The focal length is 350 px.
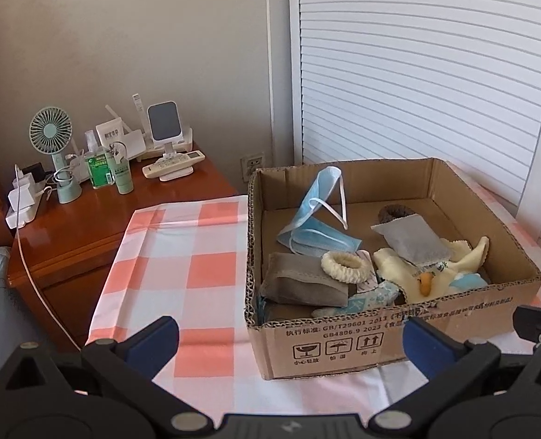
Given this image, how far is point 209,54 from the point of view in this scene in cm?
87.0

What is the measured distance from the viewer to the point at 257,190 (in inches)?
16.32

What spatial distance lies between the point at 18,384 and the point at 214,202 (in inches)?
17.55

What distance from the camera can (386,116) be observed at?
694mm

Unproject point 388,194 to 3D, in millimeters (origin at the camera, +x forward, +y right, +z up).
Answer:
(453, 161, 36)

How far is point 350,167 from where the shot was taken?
431mm

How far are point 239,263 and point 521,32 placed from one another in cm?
51.5

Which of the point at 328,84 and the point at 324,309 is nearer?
the point at 324,309

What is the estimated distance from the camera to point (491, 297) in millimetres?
225

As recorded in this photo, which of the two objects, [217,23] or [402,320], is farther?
[217,23]

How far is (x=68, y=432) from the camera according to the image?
0.158 ft

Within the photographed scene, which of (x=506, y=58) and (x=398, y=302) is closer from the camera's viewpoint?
(x=398, y=302)

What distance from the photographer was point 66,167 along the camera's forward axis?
65.8 centimetres

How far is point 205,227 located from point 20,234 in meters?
0.455

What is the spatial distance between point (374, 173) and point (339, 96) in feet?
1.501

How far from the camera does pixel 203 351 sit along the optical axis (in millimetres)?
298

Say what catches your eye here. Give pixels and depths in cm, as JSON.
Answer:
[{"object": "pink-and-white checked cloth", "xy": [183, 260], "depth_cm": 40.3}]

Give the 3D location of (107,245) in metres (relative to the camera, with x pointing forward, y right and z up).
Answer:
(0.548, -0.281, -0.042)
